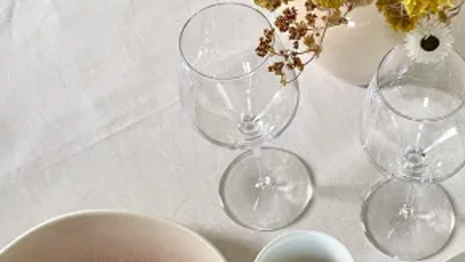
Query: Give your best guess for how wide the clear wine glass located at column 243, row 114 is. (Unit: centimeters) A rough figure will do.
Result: 8 centimeters
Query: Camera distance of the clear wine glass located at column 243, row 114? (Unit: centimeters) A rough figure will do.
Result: 94 centimeters
